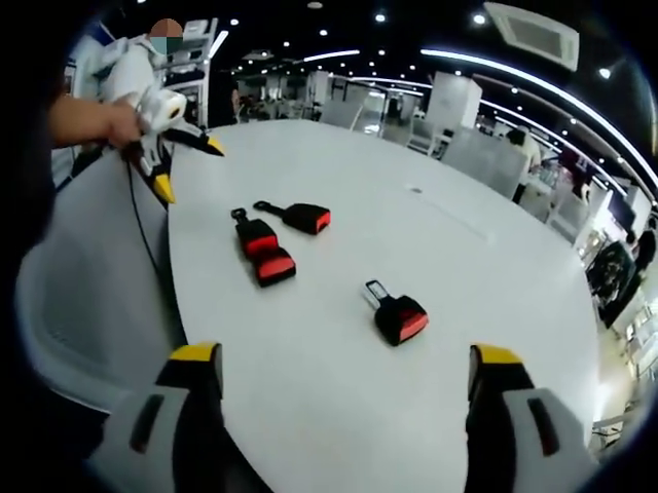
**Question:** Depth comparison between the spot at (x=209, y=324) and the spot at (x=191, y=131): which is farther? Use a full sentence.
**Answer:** In terms of distance to the camera, between the spot at (x=209, y=324) and the spot at (x=191, y=131) the larger belongs to the spot at (x=191, y=131).

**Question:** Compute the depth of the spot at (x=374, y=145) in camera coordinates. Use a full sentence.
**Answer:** The spot at (x=374, y=145) lies at roughly 102.2 cm from the camera.

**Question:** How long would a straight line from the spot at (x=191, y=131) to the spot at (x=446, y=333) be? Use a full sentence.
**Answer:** A string stretched from the spot at (x=191, y=131) to the spot at (x=446, y=333) would measure 50.6 cm.

